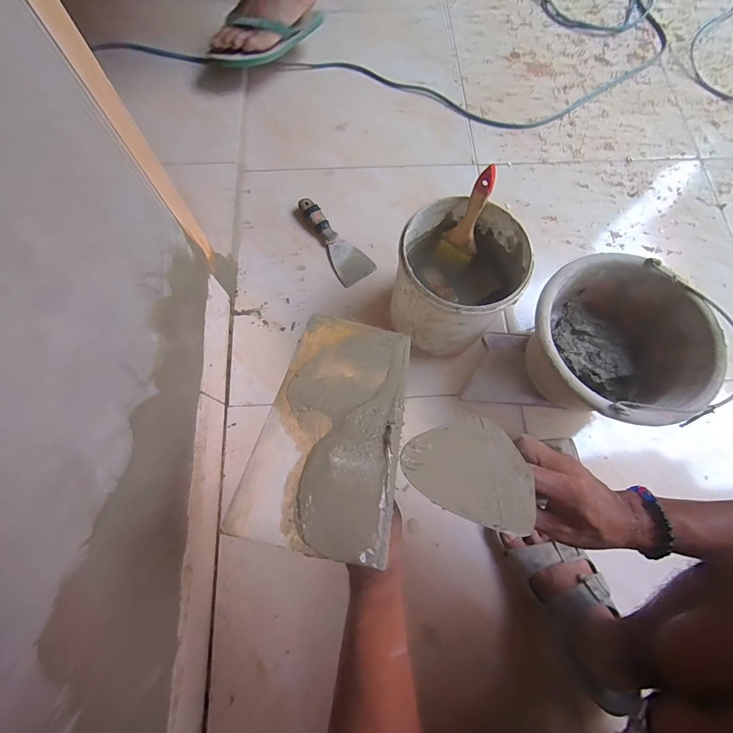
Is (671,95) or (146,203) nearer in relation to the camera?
(146,203)

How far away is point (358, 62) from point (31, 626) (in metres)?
1.06

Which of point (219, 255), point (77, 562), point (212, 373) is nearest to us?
point (77, 562)

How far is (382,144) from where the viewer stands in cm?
76.4

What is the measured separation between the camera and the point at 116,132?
353 mm

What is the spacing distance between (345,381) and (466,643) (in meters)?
0.48

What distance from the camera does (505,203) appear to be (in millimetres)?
724

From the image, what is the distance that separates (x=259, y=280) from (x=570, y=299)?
538 millimetres

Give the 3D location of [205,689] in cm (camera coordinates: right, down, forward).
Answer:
(-21.4, 43.0, 48.1)

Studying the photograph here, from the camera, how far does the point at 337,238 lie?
0.69m

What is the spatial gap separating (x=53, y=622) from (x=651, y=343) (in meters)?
0.76

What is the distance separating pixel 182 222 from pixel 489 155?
622 millimetres

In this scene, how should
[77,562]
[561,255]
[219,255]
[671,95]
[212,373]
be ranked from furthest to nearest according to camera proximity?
[671,95] > [561,255] > [219,255] > [212,373] > [77,562]

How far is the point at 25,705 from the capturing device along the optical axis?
239 mm

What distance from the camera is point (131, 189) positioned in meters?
0.37

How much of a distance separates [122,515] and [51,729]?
143mm

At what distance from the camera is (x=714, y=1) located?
0.90 m

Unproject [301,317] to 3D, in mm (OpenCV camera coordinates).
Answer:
(-117, -87, 648)

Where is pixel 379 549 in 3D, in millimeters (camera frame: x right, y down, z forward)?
(7, 101, 200)

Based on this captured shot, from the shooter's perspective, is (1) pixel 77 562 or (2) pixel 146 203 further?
(2) pixel 146 203

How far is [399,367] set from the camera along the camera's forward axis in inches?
10.67

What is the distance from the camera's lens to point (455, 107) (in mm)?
793

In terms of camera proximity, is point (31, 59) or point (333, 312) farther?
point (333, 312)
